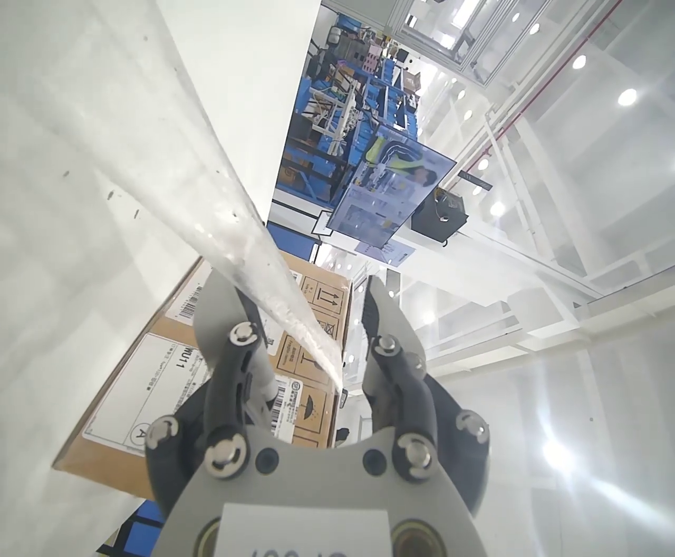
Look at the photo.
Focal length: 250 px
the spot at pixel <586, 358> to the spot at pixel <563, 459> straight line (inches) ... 76.3
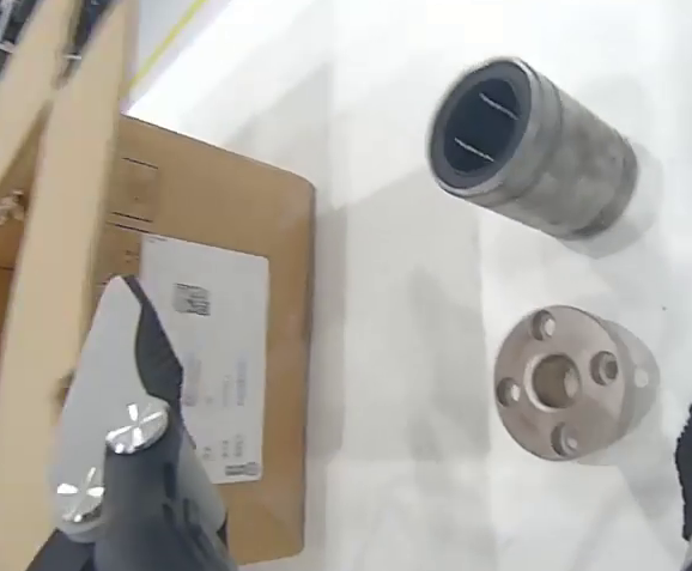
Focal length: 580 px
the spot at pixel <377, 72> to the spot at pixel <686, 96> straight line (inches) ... 8.7
